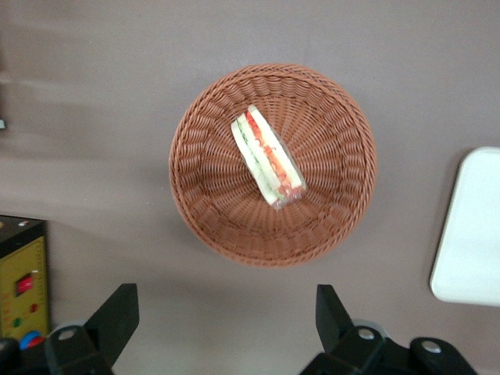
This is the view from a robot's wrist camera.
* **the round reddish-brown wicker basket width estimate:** 28.9 cm
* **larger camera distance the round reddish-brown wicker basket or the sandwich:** The round reddish-brown wicker basket
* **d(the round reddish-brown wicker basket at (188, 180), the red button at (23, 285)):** 30.5 cm
